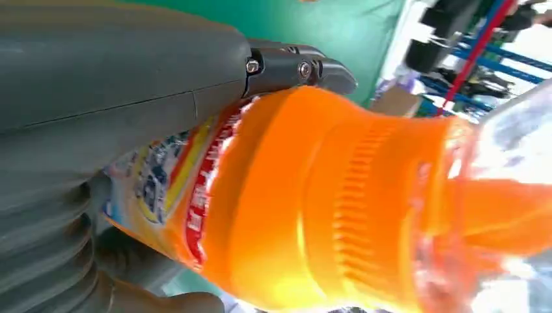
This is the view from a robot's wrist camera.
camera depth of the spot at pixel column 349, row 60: 23 inches.
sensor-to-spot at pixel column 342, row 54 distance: 22 inches.
